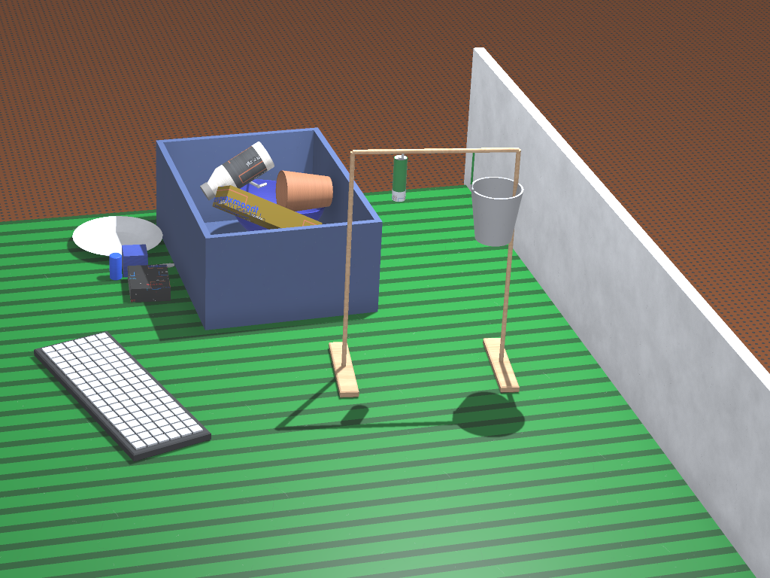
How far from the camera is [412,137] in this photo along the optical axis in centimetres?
571.0

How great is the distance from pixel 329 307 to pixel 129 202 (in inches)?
75.59

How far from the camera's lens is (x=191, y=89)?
5.941 m

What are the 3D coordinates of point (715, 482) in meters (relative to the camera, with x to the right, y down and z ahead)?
(0.476, 0.278, 2.938)

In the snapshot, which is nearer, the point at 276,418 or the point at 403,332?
the point at 276,418

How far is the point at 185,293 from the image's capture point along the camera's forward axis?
3496 millimetres

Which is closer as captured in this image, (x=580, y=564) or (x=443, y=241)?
(x=580, y=564)

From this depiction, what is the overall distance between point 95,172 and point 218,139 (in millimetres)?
1804

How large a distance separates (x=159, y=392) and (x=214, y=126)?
2620 millimetres

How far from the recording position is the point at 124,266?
11.568 ft

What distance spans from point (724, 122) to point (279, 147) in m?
2.507

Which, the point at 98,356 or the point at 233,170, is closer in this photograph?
the point at 98,356

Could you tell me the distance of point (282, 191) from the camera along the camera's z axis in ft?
11.879

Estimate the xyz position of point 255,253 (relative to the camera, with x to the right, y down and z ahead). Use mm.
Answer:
(-213, -59, 3345)

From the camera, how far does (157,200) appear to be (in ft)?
12.088

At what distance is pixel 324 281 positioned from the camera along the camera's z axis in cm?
341.0

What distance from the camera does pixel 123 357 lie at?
3257mm
